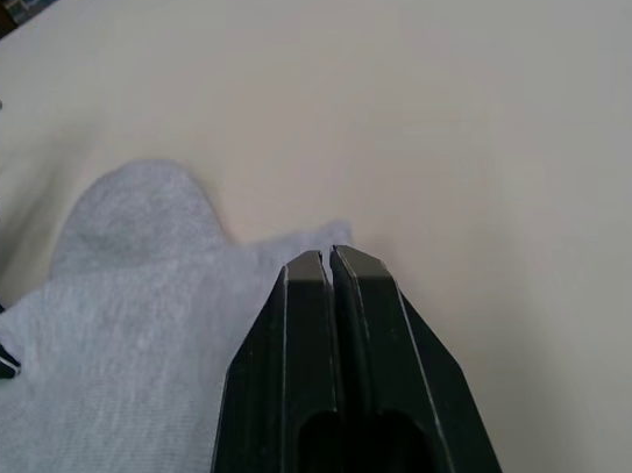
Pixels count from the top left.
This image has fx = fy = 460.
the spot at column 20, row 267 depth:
22 cm
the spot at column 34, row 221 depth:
24 cm
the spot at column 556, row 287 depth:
11 cm
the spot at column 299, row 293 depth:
7 cm
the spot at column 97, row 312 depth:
16 cm
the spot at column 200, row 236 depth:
17 cm
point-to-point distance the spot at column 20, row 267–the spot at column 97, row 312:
9 cm
